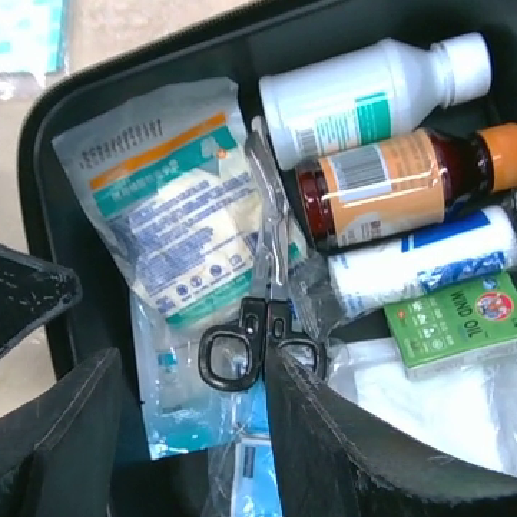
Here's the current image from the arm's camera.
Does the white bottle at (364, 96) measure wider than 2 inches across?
No.

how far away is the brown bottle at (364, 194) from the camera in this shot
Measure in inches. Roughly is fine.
10 inches.

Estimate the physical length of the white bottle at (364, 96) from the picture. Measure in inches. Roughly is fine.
4 inches.

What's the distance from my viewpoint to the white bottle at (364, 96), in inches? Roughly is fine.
10 inches.

